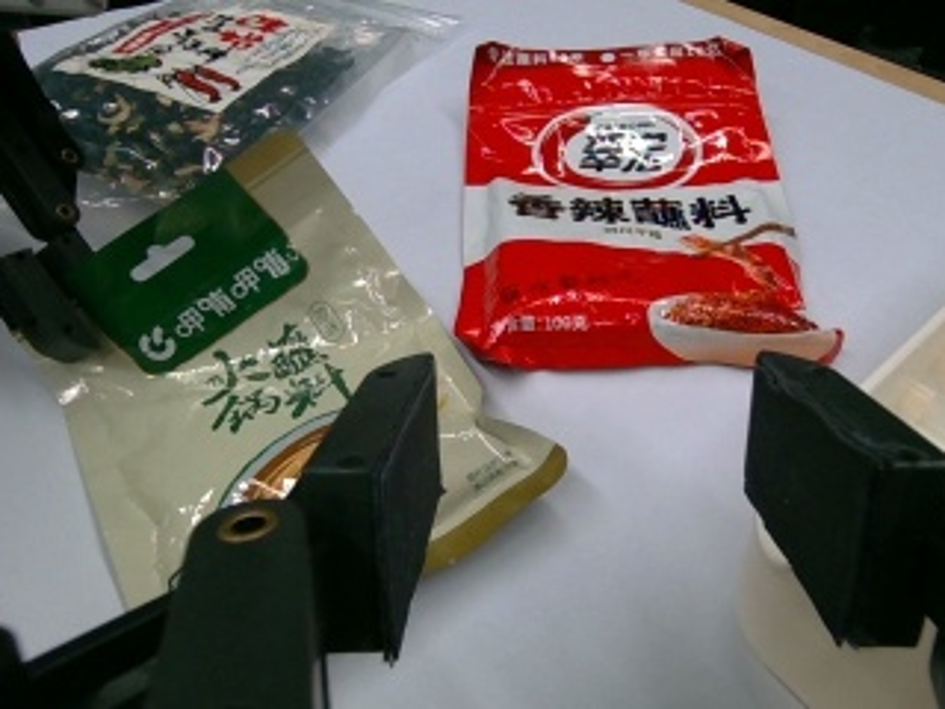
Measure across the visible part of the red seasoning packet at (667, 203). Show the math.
Real size ≈ 15.1 cm
Edge pixels: (465, 207), (784, 201)
Size in pixels = √((784 - 465)² + (207 - 201)²) = 319 px
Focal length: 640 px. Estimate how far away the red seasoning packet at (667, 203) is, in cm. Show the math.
Distance = focal length × real size / size in pixels = 640 × 15.1 / 319 = 30.3 cm
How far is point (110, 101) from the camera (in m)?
0.319
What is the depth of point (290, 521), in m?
0.067
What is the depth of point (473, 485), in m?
0.200
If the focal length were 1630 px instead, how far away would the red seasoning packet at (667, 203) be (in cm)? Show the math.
Distance = focal length × real size / size in pixels = 1630 × 15.1 / 319 = 77.2 cm
